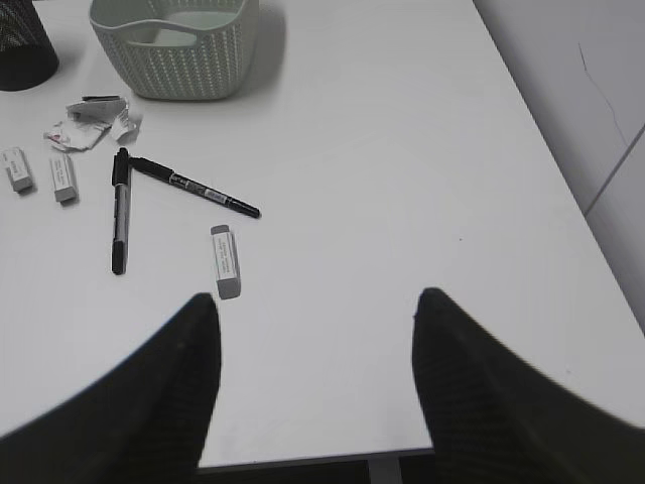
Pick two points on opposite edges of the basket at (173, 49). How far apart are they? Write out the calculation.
Actual span ≈ 14.4 cm
Edges: (104, 49), (253, 49)
Apparent span = 253 − 104 = 149 px
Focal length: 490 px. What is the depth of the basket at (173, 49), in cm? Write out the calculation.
Distance = focal length × actual span / apparent span = 490 × 14.4 / 149 = 47.4 cm
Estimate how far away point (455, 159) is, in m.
0.475
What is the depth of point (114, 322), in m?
0.372
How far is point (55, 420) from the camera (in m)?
0.069
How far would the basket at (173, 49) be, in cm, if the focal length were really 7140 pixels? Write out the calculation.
Distance = focal length × actual span / apparent span = 7140 × 14.4 / 149 = 690.0 cm
